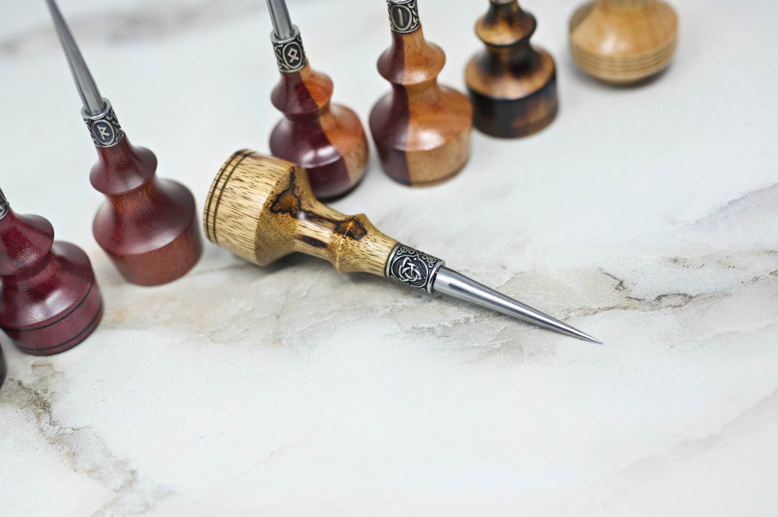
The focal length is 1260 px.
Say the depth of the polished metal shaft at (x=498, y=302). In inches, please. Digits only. 14.3
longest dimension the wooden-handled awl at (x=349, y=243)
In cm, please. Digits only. 12.5
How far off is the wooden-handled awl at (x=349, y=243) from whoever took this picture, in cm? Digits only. 37.5
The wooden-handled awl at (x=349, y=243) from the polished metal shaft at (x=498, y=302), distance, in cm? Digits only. 4.8
